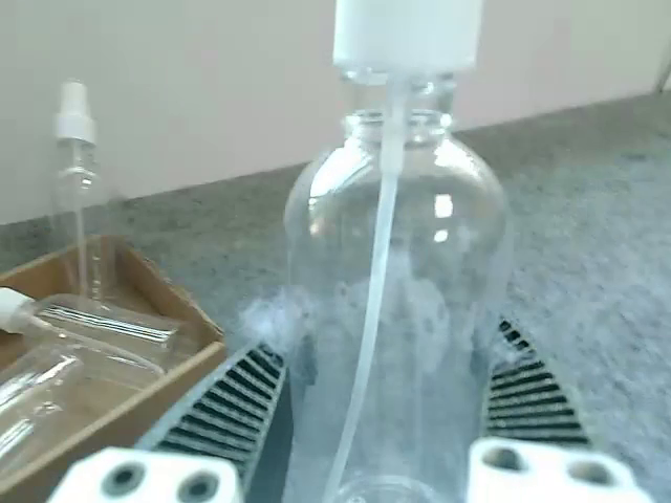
What's the distance to the spray bottle located at x=398, y=315 from the camera position?

Around 105 mm.

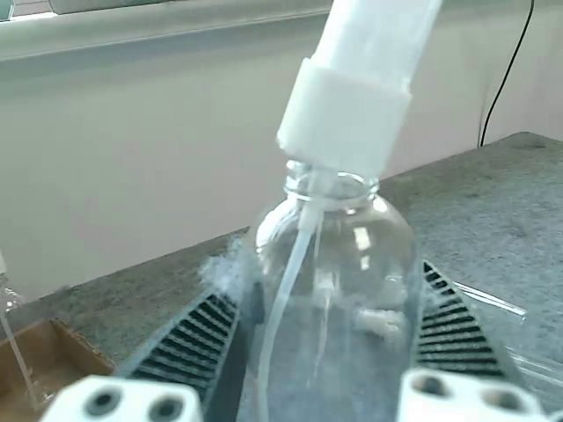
What's the distance to the spot at pixel x=158, y=162 from the camera position?

Around 437 mm.

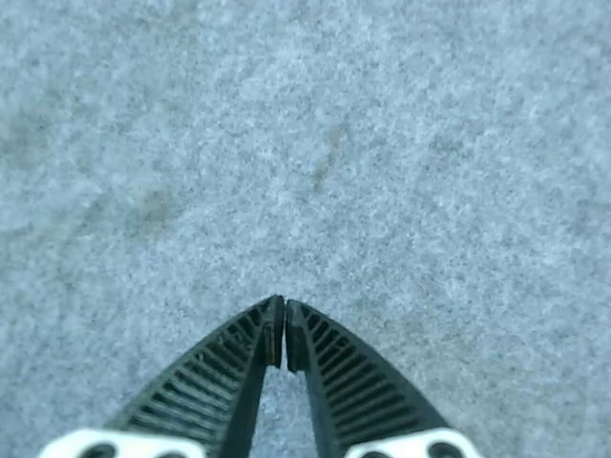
What's the distance to the grey counter located at x=400, y=142 from the camera position?

Around 144 mm.

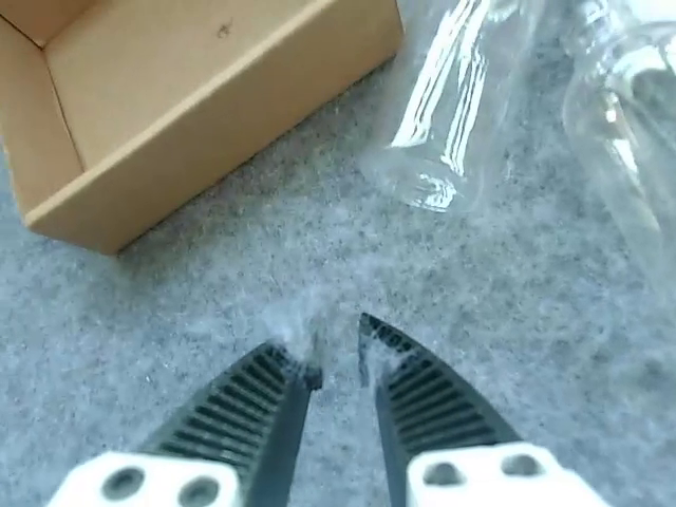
What's the distance to the box wall located at x=211, y=126 from the camera position?

Around 167 mm.

